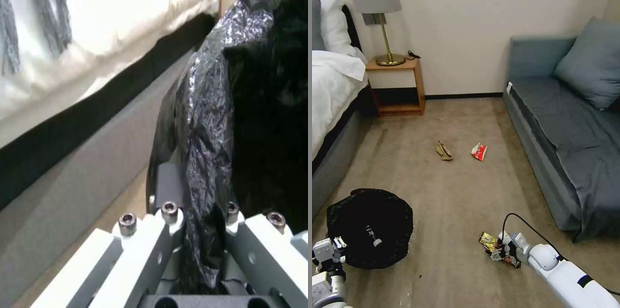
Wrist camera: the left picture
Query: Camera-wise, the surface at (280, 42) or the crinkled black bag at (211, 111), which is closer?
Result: The crinkled black bag at (211, 111).
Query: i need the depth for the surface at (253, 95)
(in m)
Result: 0.161 meters.
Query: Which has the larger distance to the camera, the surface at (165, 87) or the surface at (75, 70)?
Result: The surface at (165, 87).
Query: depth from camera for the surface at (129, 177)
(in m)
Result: 0.658 meters.
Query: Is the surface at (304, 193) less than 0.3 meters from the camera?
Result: Yes.
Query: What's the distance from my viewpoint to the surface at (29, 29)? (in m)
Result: 0.285 meters.
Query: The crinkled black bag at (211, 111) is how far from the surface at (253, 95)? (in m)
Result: 0.079 meters.
